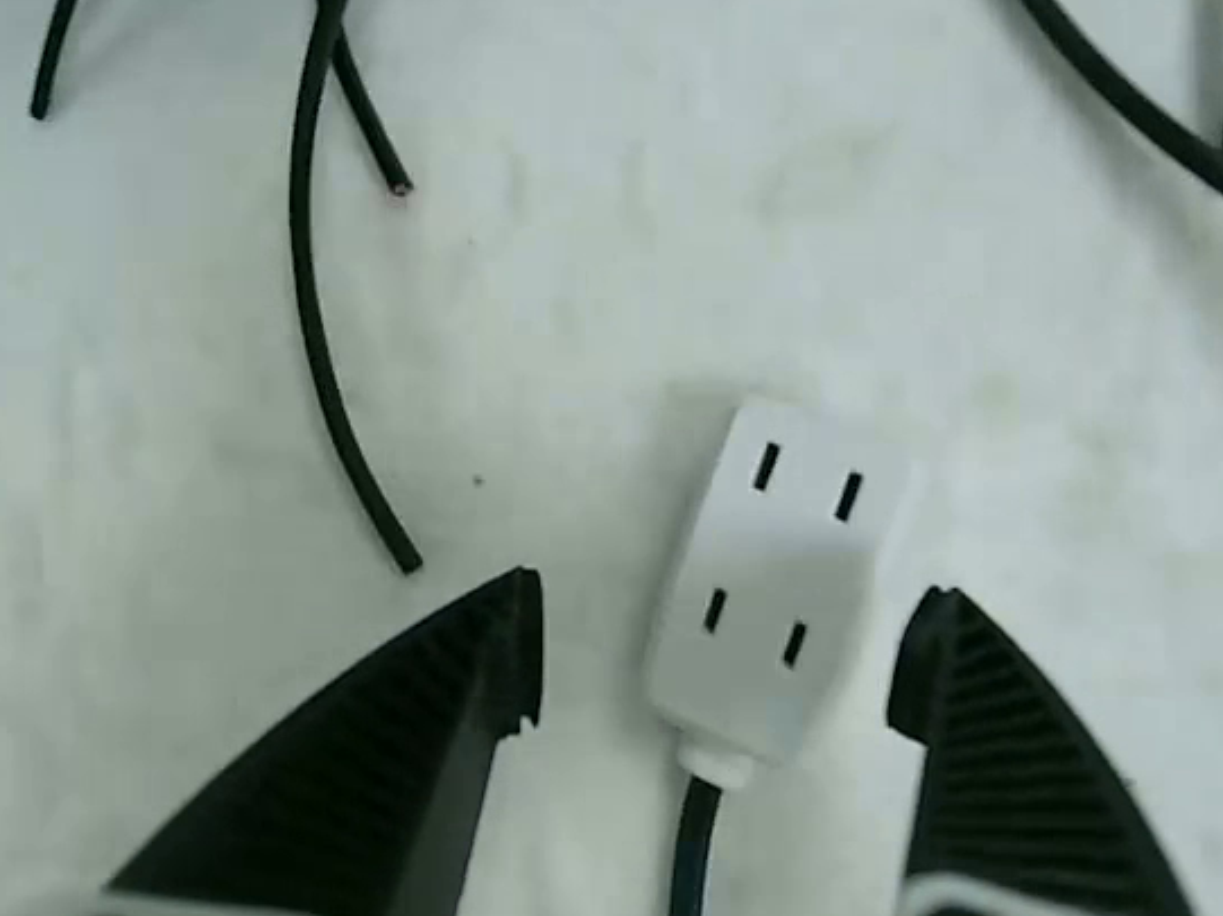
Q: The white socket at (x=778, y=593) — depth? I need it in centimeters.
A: Around 14.4 centimeters
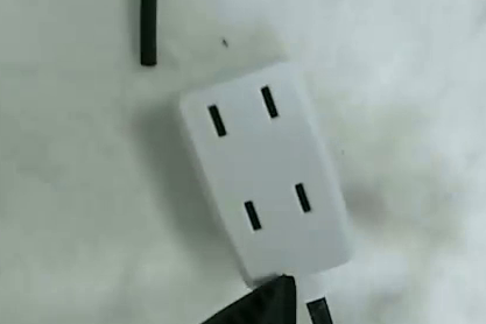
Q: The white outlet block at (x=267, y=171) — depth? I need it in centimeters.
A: Around 11.6 centimeters
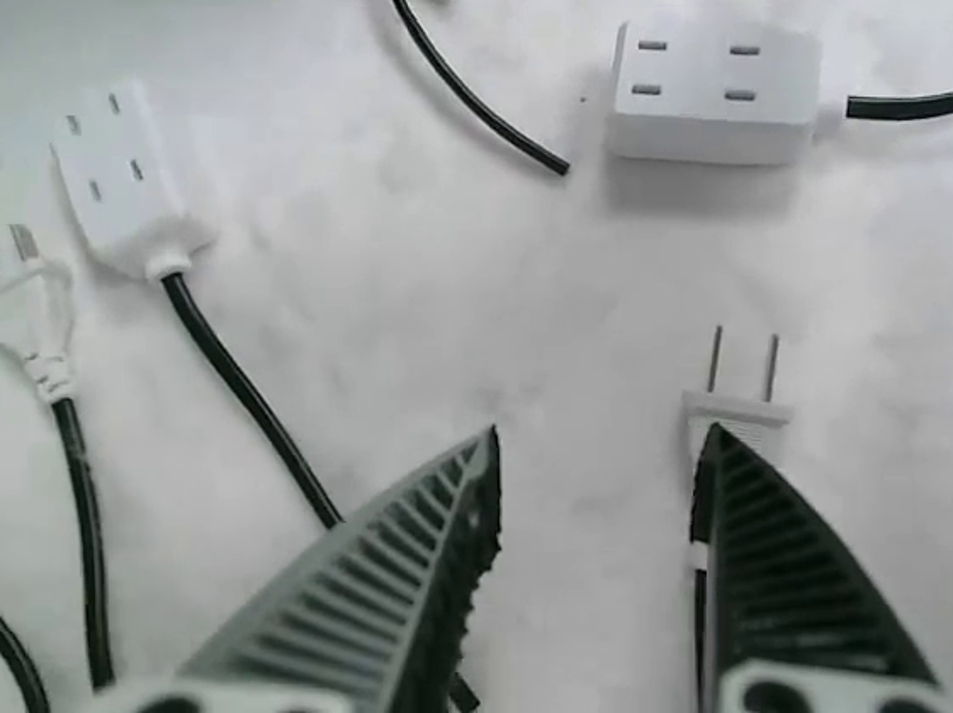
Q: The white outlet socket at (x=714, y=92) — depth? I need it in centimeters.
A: Around 17.9 centimeters
